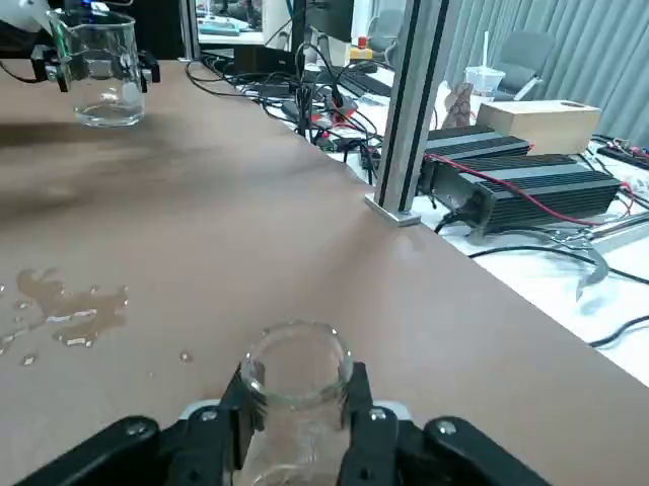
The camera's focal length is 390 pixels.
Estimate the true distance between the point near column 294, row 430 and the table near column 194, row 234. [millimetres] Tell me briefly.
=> Around 350mm.
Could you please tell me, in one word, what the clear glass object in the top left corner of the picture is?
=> Beaker
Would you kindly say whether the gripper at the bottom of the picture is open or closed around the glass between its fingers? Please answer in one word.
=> Closed
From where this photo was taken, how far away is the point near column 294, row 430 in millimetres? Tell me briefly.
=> 135mm or so.
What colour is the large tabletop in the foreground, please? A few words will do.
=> Light brown
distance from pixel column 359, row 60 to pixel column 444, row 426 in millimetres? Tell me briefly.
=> Best guess: 1742mm.
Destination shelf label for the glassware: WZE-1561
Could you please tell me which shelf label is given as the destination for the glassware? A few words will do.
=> WZE-1561
